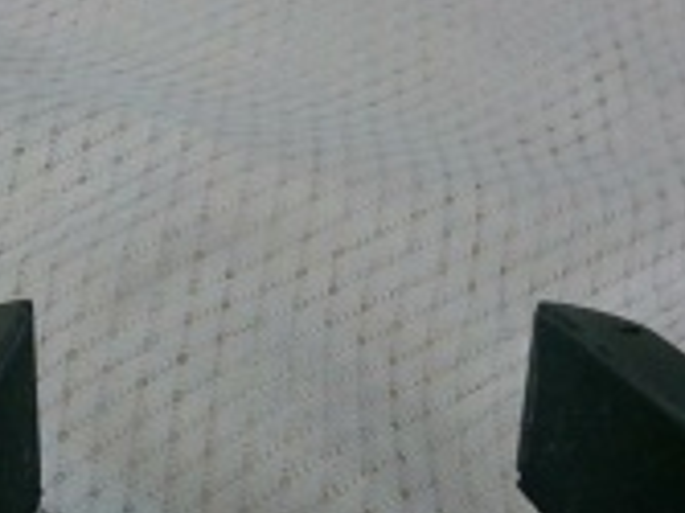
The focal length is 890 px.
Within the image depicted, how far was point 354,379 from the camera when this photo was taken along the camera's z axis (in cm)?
16.1

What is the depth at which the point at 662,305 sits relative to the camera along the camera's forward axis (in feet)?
0.580

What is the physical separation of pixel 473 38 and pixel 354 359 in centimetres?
9.1

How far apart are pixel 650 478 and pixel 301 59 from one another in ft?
0.482

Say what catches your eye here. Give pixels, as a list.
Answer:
- white mesh bag (321,84)

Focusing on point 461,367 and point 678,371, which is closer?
point 678,371

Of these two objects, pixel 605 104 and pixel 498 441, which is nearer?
pixel 498 441

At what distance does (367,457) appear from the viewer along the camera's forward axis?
0.152 meters

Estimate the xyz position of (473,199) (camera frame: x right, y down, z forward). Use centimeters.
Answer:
(2.5, -1.1, 18.7)

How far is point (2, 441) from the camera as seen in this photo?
8.0 cm

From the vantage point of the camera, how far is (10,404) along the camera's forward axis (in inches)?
3.30

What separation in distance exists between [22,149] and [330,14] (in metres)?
0.083

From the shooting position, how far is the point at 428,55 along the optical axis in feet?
0.696

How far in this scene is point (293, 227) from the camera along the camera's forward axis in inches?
6.92

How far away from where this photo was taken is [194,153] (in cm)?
18.0

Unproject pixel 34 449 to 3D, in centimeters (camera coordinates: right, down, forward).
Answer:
(-3.4, 2.2, 9.5)

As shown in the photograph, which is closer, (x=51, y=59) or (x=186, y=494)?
(x=186, y=494)

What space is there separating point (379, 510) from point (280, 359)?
3.2cm
